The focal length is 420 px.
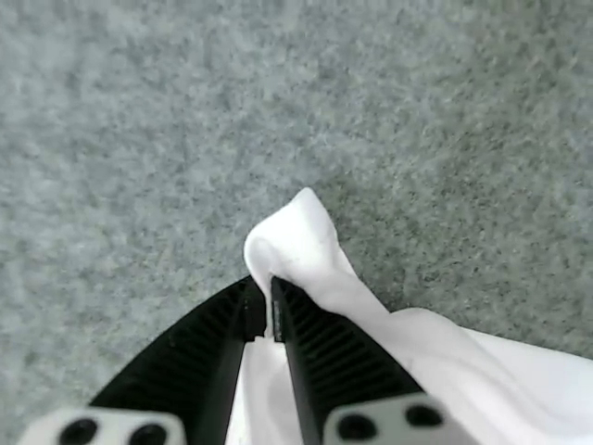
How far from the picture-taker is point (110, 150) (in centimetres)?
11.4

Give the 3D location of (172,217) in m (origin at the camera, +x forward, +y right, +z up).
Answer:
(0.120, -0.032, 0.000)

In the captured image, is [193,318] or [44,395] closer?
[193,318]

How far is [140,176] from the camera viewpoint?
0.381ft

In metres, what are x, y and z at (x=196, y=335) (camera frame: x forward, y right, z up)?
(0.097, -0.020, -0.027)

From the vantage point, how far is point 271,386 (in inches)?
5.06

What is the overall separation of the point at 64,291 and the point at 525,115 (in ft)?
0.464

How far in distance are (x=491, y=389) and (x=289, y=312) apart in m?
0.075

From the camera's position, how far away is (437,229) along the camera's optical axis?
127mm

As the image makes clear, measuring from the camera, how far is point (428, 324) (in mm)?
130

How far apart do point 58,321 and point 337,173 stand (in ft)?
0.304

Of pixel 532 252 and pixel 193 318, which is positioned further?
pixel 532 252

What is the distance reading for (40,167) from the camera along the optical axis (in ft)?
0.374

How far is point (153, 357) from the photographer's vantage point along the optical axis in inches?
3.54

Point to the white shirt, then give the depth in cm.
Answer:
[306, 251], 12.0 cm

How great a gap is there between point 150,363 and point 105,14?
85mm

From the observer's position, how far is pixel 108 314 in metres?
0.126
